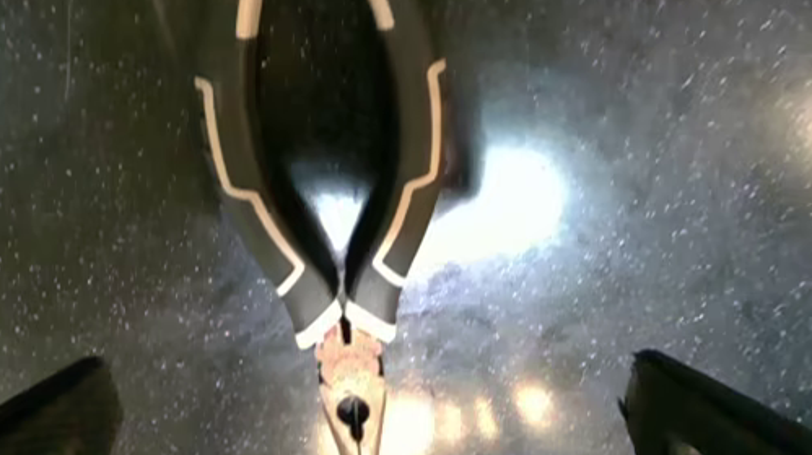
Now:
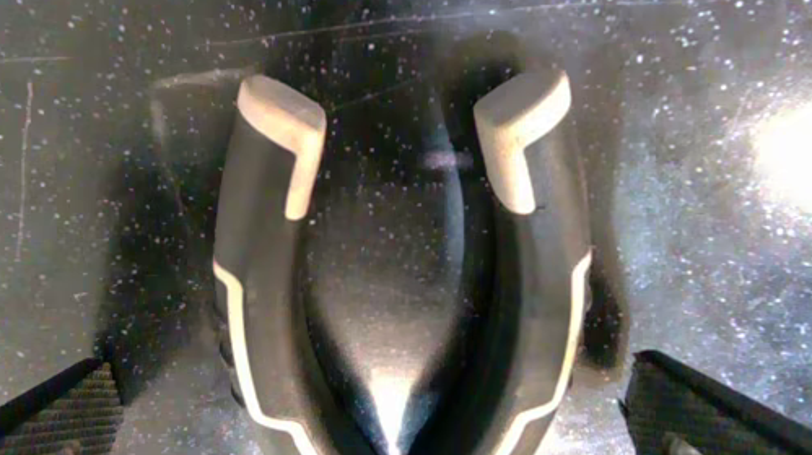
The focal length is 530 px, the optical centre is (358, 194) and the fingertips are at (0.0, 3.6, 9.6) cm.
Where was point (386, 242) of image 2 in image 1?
[316, 80]
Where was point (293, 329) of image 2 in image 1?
[253, 131]
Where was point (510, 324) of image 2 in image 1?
[396, 122]
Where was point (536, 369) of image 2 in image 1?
[413, 145]
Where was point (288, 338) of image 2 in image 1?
[250, 135]
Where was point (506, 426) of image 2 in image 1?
[399, 193]
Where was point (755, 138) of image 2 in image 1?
out of view
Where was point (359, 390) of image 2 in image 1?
[311, 213]
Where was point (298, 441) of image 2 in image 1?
[257, 208]
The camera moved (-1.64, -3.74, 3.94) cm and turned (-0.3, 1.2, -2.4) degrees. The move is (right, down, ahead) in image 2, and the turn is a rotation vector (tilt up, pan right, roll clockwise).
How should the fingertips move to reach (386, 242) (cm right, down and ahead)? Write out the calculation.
Same point in image 1: (316, 80)
Lens distortion: small
Corrected for the turn = (316, 80) rotated by (0.3, -1.2, 2.4) degrees = (310, 75)
Shift in y = 75 − 242 = -167 px
Pixels from centre = 75 − 194 = -119 px
Depth = (focal length × move down − pixels from centre × move ahead) ÷ shift = (530 × (-3.74) − (-119) × 3.94) ÷ (-167) = (-1982.2 − (-468.86)) ÷ (-167) = -1513.34 ÷ (-167) = 9.1 cm
Right of the camera = (x − centre x) × depth ÷ focal length = (386 − 358) × 9.1 ÷ 530 = 0.5 cm
Down from the camera = (y − centre y) × depth ÷ focal length = (242 − 194) × 9.1 ÷ 530 = 0.8 cm
From the fingertips = (right, down, depth) − fingertips = (0.5, 0.8, 9.1) − (0.0, 3.6, 9.6) = (0.5, -2.8, -0.5) cm
Is that point where the fingertips would close? no
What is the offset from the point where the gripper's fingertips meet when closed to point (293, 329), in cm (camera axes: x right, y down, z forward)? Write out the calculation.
Same point in image 1: (253, 131)
Lens distortion: small
Corrected for the turn = (253, 131) rotated by (0.3, -1.2, 2.4) degrees = (244, 123)
Shift in y = 123 − 329 = -206 px
Pixels from centre = 123 − 194 = -71 px
Depth = (focal length × move down − pixels from centre × move ahead) ÷ shift = (530 × (-3.74) − (-71) × 3.94) ÷ (-206) = (-1982.2 − (-279.74)) ÷ (-206) = -1702.46 ÷ (-206) = 8.3 cm
Right of the camera = (x − centre x) × depth ÷ focal length = (293 − 358) × 8.3 ÷ 530 = -1.0 cm
Down from the camera = (y − centre y) × depth ÷ focal length = (329 − 194) × 8.3 ÷ 530 = 2.1 cm
From the fingertips = (right, down, depth) − fingertips = (-1.0, 2.1, 8.3) − (0.0, 3.6, 9.6) = (-1.0, -1.5, -1.3) cm
Is that point where the fingertips would close? no
